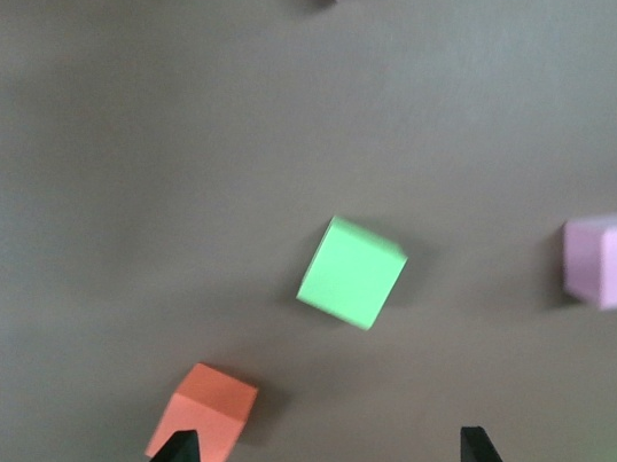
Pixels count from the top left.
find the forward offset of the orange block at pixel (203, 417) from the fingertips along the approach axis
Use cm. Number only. 15.8
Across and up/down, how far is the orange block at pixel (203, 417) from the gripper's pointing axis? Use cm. 10.4 to the left / 6.6 down
